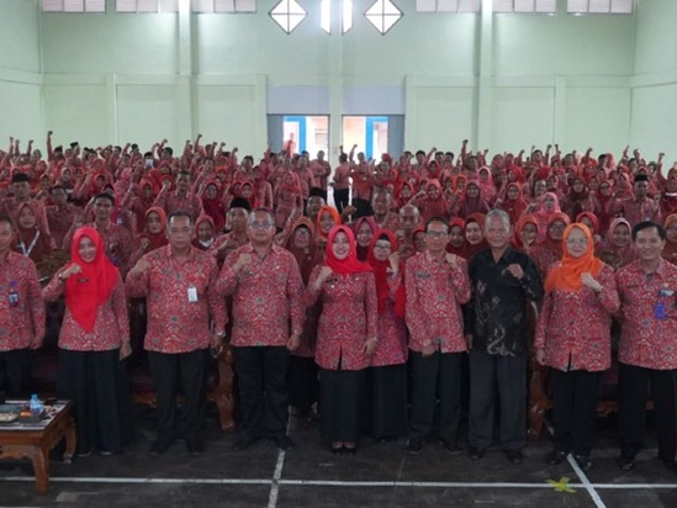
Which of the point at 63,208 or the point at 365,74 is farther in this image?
the point at 365,74

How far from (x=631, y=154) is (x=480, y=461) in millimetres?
17069

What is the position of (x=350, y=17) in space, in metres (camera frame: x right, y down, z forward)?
(0.32, -6.08, 19.44)

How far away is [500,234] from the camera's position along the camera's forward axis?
4378mm

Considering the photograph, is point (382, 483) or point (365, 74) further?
point (365, 74)

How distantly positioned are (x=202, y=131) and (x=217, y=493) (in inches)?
647

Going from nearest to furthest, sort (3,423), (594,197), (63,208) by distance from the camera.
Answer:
(3,423) < (63,208) < (594,197)

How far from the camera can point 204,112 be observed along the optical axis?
19.6 meters

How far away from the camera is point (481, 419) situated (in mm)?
4639

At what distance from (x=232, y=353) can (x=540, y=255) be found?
2437 mm

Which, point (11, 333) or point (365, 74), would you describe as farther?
point (365, 74)

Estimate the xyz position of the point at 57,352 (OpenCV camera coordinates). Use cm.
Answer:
(-200, 70, 536)

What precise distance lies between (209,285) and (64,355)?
95cm

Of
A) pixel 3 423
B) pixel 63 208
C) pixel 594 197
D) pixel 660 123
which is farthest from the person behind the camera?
pixel 660 123

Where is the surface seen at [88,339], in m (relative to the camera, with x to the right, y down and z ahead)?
(-1.47, 0.50, 4.43)

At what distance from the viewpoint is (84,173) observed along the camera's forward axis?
34.5ft

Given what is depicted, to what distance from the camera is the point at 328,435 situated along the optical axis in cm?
472

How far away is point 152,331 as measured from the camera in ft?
14.9

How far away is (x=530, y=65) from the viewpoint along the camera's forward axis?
64.3ft

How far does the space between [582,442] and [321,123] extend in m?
16.2

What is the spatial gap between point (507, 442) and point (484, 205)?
15.2ft

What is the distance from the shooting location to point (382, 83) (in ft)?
64.3

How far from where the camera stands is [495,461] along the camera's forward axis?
4601 mm
